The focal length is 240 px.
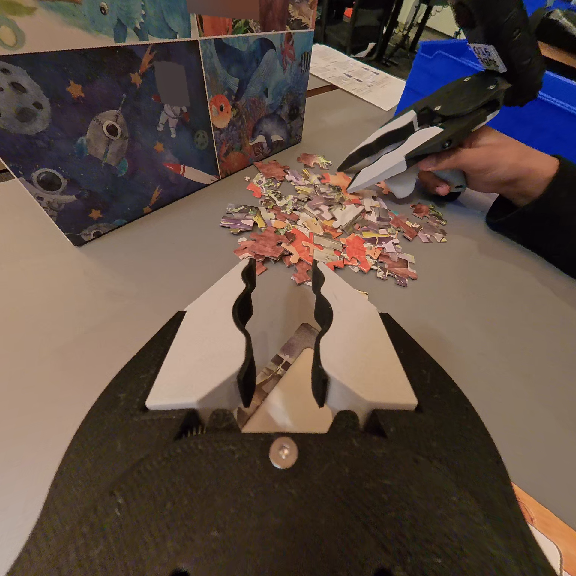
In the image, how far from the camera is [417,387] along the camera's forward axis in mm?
67

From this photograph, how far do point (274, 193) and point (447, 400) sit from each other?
25.0cm

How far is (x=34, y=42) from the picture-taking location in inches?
4.94

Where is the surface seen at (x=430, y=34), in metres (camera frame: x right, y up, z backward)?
(2.366, 4.194, -4.000)

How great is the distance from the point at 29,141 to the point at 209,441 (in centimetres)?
20.1

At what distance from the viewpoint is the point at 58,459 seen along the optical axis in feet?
0.41

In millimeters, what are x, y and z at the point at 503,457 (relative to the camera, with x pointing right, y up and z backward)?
(147, -115, -164)

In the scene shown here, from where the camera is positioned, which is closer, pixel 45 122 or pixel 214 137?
pixel 45 122

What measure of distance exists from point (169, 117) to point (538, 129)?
18.03 inches

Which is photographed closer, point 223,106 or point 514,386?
point 514,386

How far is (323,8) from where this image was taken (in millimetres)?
1521

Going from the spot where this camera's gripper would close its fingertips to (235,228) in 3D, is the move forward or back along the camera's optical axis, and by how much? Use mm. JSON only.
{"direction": "forward", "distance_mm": 75}

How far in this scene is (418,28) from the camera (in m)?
3.34

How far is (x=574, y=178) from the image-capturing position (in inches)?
9.76

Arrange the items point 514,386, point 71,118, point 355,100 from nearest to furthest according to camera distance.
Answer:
point 71,118 → point 514,386 → point 355,100

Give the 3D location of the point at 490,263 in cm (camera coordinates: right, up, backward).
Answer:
(23.0, 2.7, -27.3)

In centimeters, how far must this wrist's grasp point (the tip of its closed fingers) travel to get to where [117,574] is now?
13.2

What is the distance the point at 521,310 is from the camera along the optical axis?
0.24 meters

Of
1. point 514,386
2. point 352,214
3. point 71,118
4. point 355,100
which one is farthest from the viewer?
point 355,100

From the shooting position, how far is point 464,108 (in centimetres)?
22.8

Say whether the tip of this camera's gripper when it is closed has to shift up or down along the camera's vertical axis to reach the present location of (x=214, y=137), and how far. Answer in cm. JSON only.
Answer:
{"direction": "up", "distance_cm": 13.3}

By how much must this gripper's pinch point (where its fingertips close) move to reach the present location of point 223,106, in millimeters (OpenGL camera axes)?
(-61, 156, -74)

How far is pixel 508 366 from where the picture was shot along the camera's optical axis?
20.4 cm

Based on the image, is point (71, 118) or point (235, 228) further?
point (235, 228)

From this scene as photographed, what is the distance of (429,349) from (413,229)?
14.3 cm
